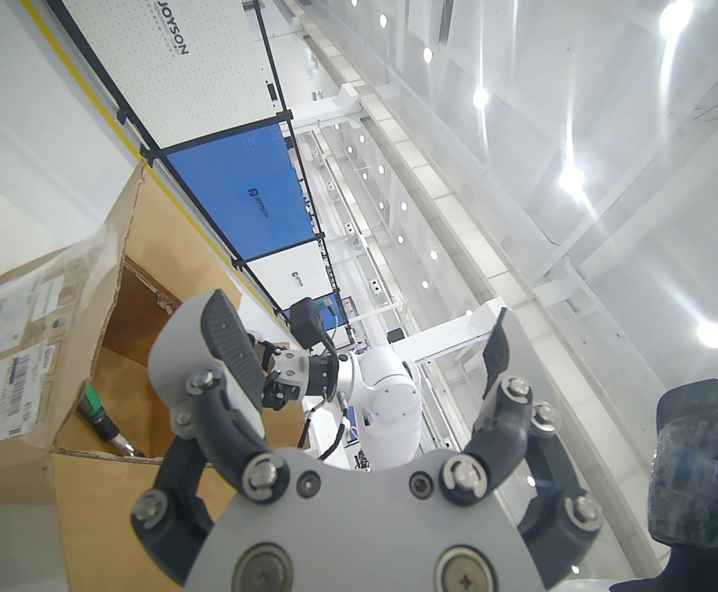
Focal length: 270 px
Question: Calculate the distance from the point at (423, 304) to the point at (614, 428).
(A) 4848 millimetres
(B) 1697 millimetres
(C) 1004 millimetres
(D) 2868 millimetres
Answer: A

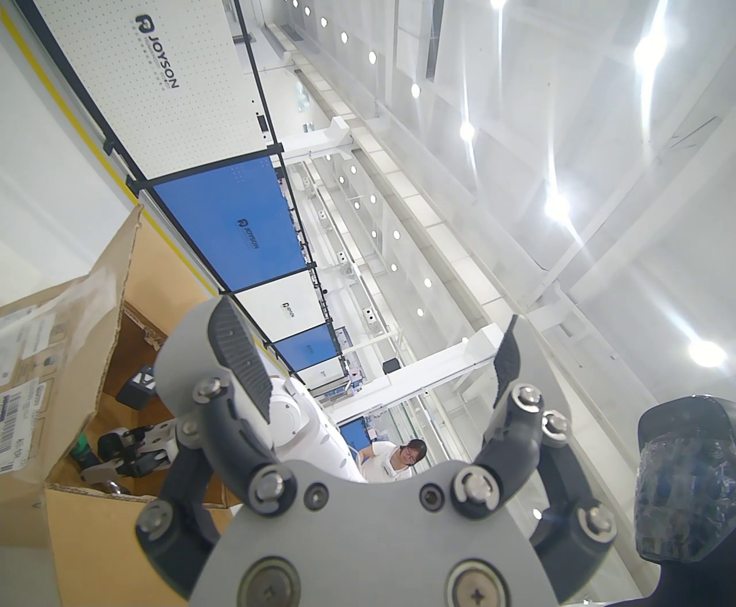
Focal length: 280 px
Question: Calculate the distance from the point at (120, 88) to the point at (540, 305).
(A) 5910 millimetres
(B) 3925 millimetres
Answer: A

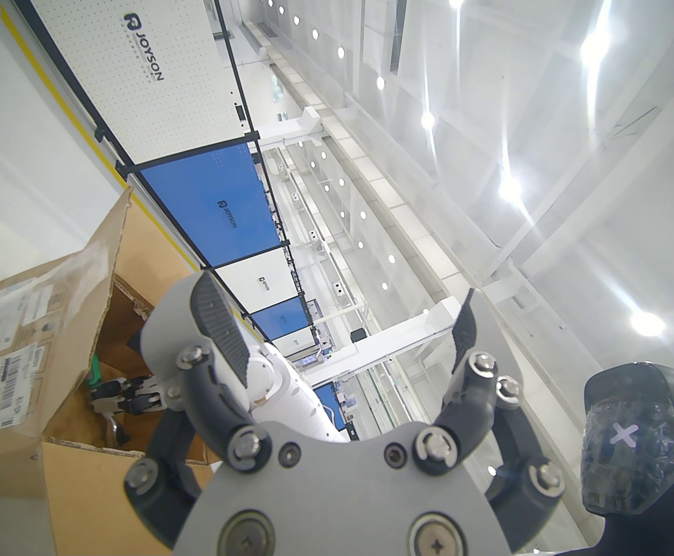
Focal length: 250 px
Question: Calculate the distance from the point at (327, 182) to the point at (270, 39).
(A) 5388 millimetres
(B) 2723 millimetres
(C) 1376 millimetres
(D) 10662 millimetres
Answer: A

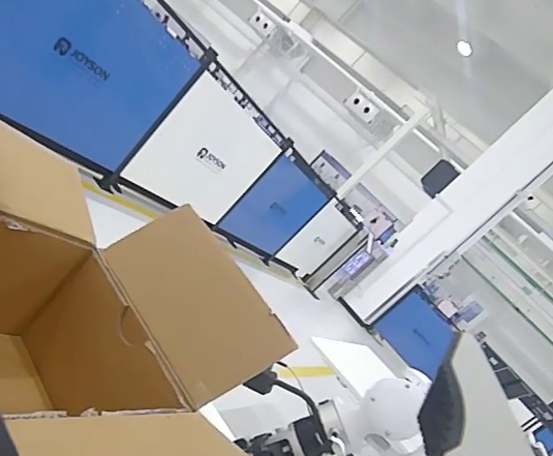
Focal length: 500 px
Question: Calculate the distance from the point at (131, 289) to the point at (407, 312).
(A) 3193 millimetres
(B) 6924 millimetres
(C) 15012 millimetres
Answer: B

